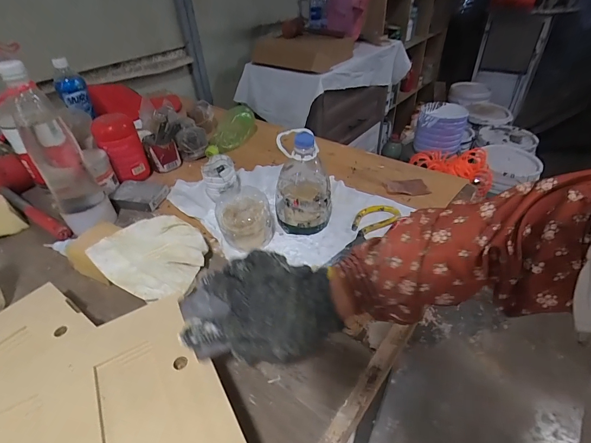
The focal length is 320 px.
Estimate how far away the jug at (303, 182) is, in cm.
56.6
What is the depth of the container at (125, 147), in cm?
69.9
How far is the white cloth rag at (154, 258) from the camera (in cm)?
50.0
